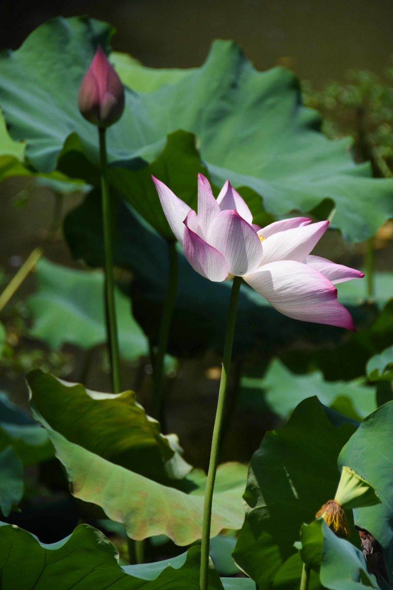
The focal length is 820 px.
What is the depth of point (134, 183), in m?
1.188
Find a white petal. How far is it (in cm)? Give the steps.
Location: (300, 293)
Edges: (256, 271), (352, 321)
Size in pixels = √((352 - 256)² + (321 - 271)²) = 108 px
Real size ≈ 9.8 cm
Distance = focal length × real size / size in pixels = 820 × 9.8 / 108 = 74.4 cm
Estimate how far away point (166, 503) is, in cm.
96.4
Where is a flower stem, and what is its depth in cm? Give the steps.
Location: (108, 265)
Edges: (98, 128), (115, 392)
Size in pixels = √((115 - 98)² + (392 - 128)²) = 265 px
Real size ≈ 35.4 cm
Distance = focal length × real size / size in pixels = 820 × 35.4 / 265 = 109.5 cm
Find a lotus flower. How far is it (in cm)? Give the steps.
Location: (259, 253)
Edges: (153, 177), (354, 326)
Size in pixels = √((354 - 153)² + (326 - 177)²) = 250 px
Real size ≈ 22.6 cm
Distance = focal length × real size / size in pixels = 820 × 22.6 / 250 = 74.1 cm
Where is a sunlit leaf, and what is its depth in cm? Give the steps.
Location: (127, 483)
Edges: (30, 384), (238, 527)
Size in pixels = √((238 - 30)² + (527 - 384)²) = 252 px
Real size ≈ 30.2 cm
Distance = focal length × real size / size in pixels = 820 × 30.2 / 252 = 98.3 cm
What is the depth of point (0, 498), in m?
0.954
